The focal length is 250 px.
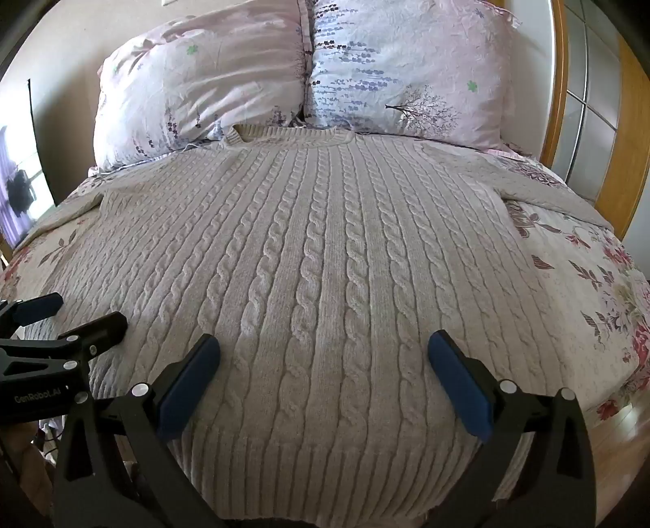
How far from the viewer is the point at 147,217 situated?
19.5 cm

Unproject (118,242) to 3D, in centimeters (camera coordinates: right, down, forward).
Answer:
(-18.6, -2.1, 16.8)

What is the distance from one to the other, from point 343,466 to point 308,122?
504 mm

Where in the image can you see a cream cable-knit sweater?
(317, 252)

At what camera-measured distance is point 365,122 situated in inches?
16.15

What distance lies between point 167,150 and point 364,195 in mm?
462

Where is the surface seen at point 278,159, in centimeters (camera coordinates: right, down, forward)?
(-5.5, -12.6, 27.5)

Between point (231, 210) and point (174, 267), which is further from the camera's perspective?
point (231, 210)

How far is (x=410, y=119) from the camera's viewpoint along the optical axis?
391 mm

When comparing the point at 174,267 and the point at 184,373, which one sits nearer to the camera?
the point at 184,373

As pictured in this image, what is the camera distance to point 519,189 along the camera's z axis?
25.7 cm

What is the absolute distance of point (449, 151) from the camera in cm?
35.6

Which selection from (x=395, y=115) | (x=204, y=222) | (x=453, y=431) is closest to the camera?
(x=453, y=431)

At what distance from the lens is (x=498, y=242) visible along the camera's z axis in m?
0.16

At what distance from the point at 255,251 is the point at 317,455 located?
0.385 ft

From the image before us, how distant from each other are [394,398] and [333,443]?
0.03 meters

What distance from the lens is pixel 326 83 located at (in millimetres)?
377

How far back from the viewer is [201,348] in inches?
3.55
